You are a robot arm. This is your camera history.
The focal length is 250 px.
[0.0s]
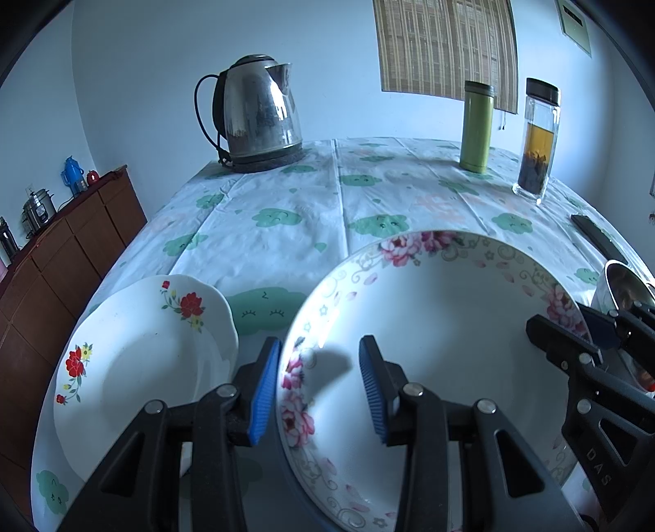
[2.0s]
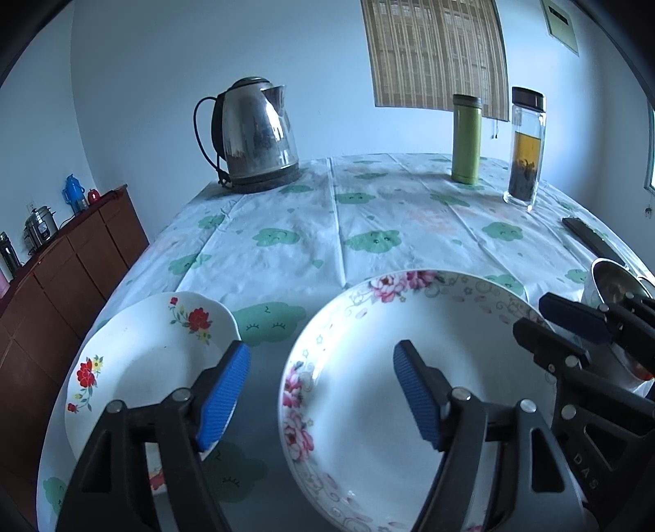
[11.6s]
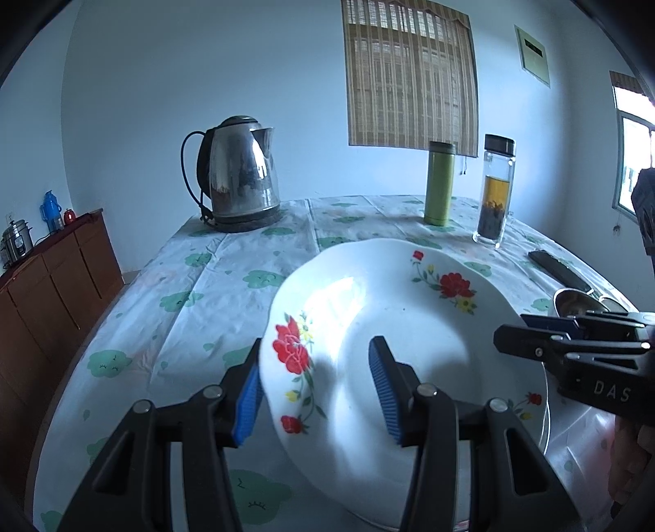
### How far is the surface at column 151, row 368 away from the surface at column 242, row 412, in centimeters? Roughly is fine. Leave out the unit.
18

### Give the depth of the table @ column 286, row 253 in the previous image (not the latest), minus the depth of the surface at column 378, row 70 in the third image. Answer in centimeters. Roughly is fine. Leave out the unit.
-104

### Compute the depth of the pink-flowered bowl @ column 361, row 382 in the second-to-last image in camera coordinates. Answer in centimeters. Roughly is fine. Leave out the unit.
14

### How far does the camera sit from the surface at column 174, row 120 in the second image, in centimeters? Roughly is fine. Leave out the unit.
134

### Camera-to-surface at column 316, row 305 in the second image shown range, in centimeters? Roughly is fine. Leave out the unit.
21

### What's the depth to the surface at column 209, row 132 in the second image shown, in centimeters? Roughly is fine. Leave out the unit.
144

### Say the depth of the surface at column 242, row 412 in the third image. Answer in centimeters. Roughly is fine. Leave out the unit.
7

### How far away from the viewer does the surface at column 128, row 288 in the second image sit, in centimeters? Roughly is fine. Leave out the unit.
26

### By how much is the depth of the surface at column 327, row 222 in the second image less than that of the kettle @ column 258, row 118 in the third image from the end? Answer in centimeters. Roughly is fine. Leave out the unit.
8

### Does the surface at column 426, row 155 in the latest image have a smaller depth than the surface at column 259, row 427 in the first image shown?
No

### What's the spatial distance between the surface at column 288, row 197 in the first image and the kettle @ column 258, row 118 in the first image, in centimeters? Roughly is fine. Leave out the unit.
22

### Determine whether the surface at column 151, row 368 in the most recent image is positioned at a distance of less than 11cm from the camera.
No

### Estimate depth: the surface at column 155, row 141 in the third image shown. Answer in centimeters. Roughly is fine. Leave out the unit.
134

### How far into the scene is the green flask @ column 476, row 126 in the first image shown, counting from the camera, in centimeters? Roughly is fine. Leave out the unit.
33

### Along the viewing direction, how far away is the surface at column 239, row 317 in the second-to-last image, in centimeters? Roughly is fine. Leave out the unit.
20

